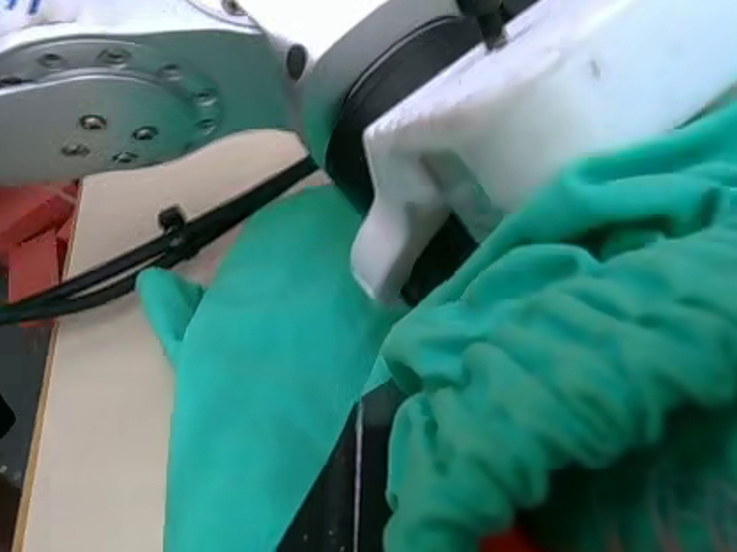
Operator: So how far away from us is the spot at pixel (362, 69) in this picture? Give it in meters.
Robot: 0.134 meters
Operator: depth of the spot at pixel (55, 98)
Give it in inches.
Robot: 6.0 inches
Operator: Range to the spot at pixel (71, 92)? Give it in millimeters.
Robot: 151 millimeters
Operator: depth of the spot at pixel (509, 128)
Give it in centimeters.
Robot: 7.2 centimeters
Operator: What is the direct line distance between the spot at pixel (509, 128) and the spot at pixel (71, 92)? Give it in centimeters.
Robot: 11.3 centimeters
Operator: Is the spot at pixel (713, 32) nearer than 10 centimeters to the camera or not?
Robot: Yes
